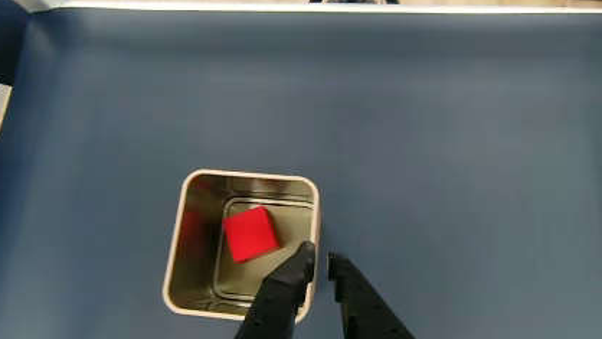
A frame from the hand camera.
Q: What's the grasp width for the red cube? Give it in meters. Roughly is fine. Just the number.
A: 0.04
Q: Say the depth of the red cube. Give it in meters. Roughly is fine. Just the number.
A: 0.25
